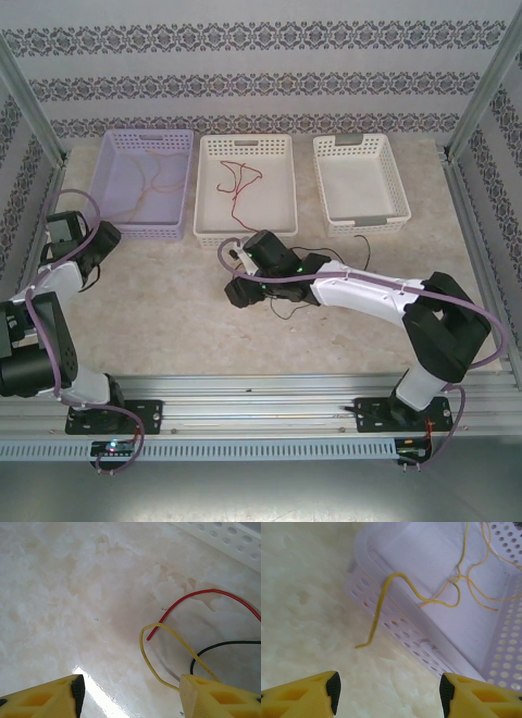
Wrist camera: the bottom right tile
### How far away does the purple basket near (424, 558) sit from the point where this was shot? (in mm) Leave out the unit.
231

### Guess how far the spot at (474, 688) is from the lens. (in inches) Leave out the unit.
3

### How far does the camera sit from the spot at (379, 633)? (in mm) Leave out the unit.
181

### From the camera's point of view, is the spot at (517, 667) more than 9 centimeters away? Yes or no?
Yes.

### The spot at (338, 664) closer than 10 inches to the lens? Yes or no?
Yes.

